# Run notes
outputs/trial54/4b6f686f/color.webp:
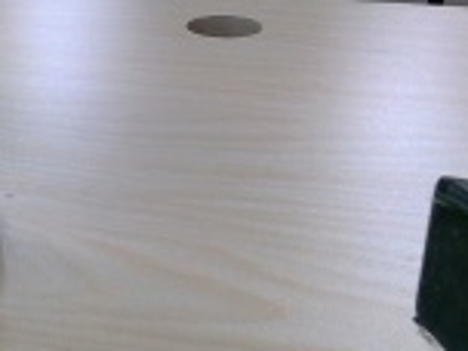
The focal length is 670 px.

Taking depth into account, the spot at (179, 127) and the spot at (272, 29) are 16.1 centimetres apart.
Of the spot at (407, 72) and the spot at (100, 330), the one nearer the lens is the spot at (100, 330).
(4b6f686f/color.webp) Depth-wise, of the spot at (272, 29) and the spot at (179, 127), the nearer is the spot at (179, 127).
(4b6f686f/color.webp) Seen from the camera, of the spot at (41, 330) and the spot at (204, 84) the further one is the spot at (204, 84).
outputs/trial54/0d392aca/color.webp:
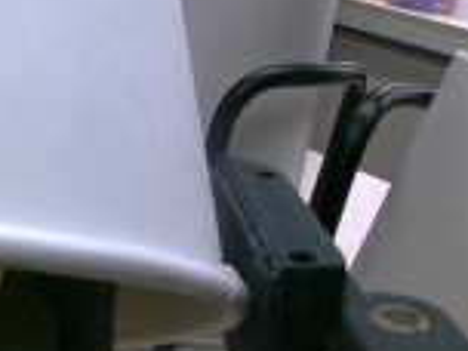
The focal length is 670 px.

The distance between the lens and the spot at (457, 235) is 15.7 centimetres.
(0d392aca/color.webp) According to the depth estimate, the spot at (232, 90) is 18.1 centimetres from the camera.
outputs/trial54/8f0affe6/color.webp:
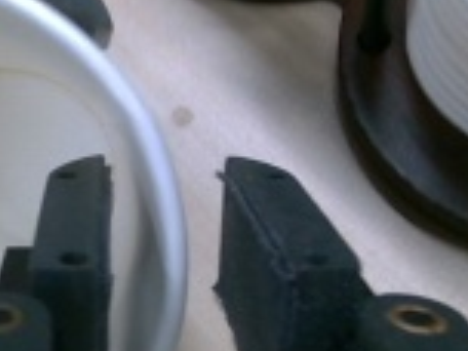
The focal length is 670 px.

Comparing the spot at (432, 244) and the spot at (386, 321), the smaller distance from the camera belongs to the spot at (386, 321).
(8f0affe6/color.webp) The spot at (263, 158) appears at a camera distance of 18.8 centimetres.
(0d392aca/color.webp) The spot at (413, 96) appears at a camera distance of 18.1 centimetres.
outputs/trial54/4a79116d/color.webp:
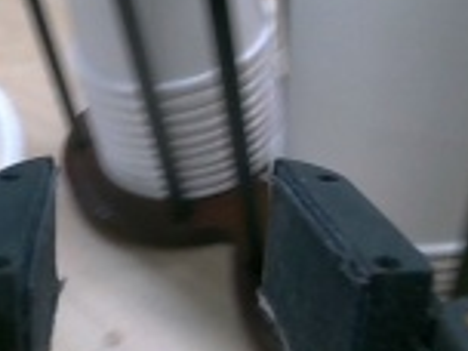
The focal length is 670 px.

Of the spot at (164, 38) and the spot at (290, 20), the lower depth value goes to the spot at (290, 20).
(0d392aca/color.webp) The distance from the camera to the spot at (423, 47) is 168.5 centimetres.
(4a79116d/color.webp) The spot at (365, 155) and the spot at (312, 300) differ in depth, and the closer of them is the spot at (312, 300).
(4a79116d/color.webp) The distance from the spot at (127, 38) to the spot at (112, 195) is 8.3 centimetres.
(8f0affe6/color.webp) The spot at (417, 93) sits 17.8 centimetres from the camera.
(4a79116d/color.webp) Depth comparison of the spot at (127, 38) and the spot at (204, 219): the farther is the spot at (204, 219).
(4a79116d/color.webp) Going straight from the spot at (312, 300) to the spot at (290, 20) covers 9.6 centimetres.
